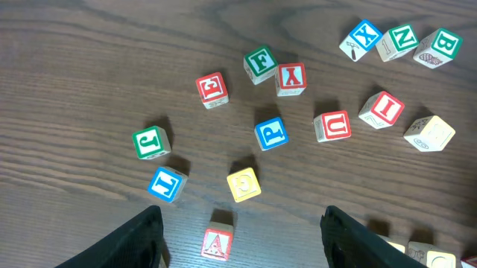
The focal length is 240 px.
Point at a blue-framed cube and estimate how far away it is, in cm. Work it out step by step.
Pixel: (270, 131)
Edge pixels: (257, 139), (285, 128)
Span in the image = √((285 − 257)² + (139 − 128)²) = 30 px
Physical span ≈ 3.3 cm
Distance from the camera = focal length × physical span ÷ span in the image = 240 × 3.3 ÷ 30 = 26.4 cm
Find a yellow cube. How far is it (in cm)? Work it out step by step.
Pixel: (242, 181)
Edge pixels: (238, 171), (248, 197)
Span in the image = √((248 − 238)² + (197 − 171)²) = 28 px
Physical span ≈ 3.0 cm
Distance from the camera = focal length × physical span ÷ span in the image = 240 × 3.0 ÷ 28 = 25.7 cm
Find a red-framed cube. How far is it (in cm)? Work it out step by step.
Pixel: (211, 85)
Edge pixels: (207, 75), (217, 105)
Span in the image = √((217 − 207)² + (105 − 75)²) = 32 px
Physical span ≈ 3.6 cm
Distance from the camera = focal length × physical span ÷ span in the image = 240 × 3.6 ÷ 32 = 27.0 cm
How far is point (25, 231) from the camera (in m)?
0.286
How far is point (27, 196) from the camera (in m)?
0.290
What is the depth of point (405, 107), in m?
0.303
